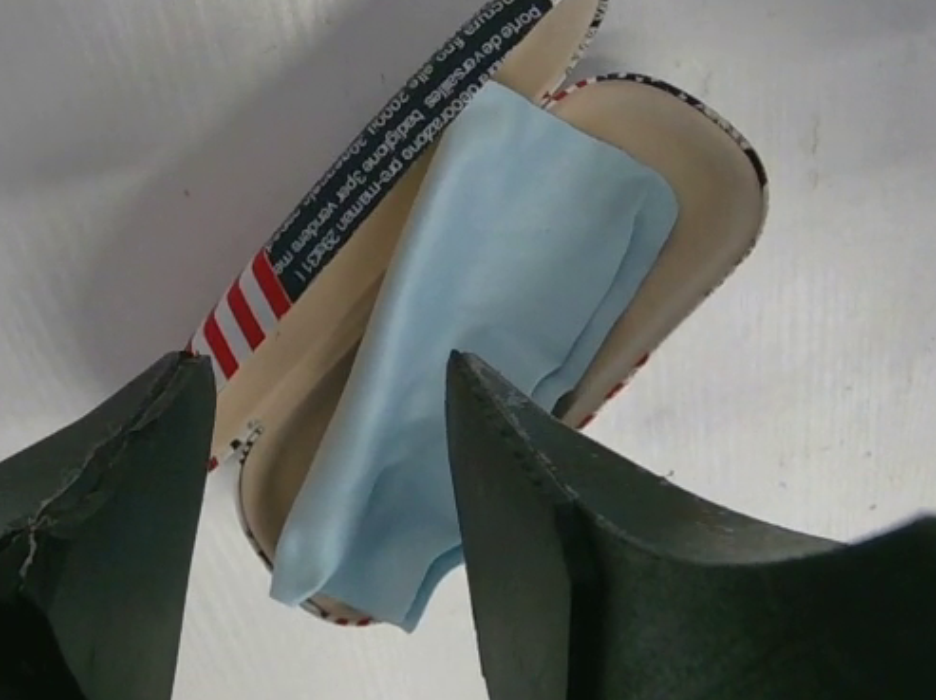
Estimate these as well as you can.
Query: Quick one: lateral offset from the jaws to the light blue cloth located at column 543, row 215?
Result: Right: 5.0 cm
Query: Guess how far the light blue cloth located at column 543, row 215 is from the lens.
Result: Approximately 20.4 cm
